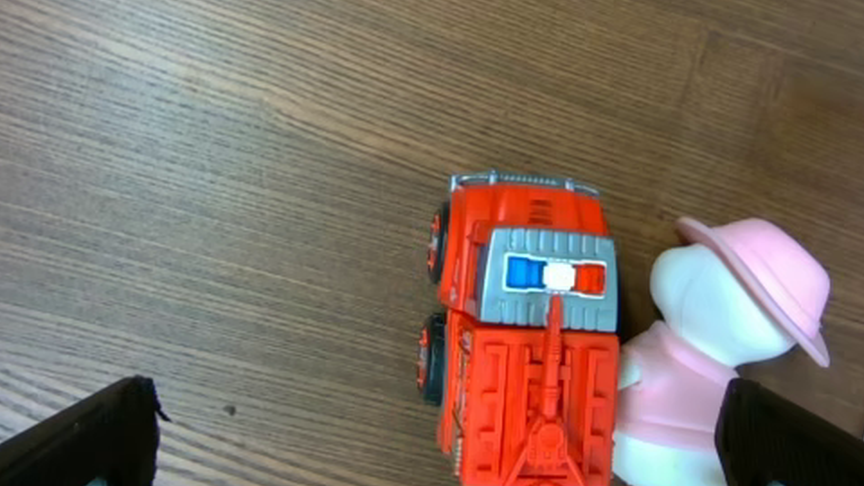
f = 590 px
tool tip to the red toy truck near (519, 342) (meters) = 0.076
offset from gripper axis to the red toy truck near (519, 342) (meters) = 0.023 to the right, then 0.038 down
